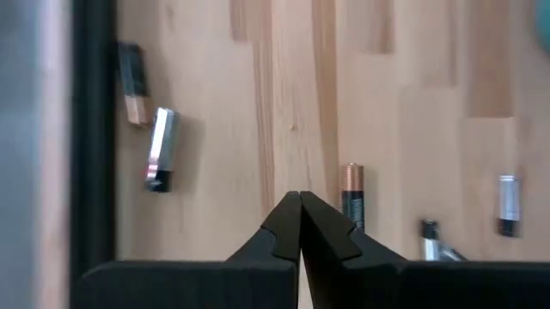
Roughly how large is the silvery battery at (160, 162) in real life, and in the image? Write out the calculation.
Real size ≈ 5.0 cm
Edge pixels: (156, 192), (168, 109)
Size in the image = √((168 - 156)² + (192 - 109)²) = 84 px
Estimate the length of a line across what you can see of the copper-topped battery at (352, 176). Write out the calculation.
Real size ≈ 1.8 cm
Edge pixels: (352, 163), (352, 190)
Size in the image = 190 - 163 = 27 px
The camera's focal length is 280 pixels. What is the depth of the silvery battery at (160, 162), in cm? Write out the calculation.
Depth = focal length · real size / size in the image = 280 · 5.0 / 84 = 16.7 cm
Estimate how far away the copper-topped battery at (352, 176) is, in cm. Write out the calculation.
Depth = focal length · real size / size in the image = 280 · 1.8 / 27 = 18.7 cm
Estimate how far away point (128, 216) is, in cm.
16.9
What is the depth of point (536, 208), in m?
0.204
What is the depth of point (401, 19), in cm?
19.7
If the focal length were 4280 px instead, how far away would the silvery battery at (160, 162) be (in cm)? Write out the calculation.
Depth = focal length · real size / size in the image = 4280 · 5.0 / 84 = 254.8 cm
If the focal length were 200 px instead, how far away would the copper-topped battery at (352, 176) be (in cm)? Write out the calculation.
Depth = focal length · real size / size in the image = 200 · 1.8 / 27 = 13.3 cm
